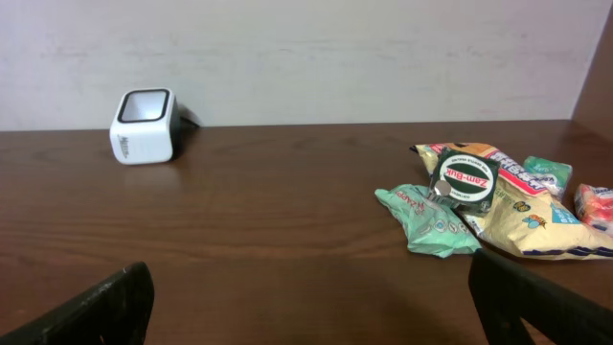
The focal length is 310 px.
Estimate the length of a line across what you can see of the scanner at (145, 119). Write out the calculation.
True span ≈ 12.4 cm
Opposite edges: (145, 89), (145, 163)
Span in pixels = 163 - 89 = 74 px
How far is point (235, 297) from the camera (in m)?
0.28
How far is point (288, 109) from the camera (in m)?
0.60
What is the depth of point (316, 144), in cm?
55.0
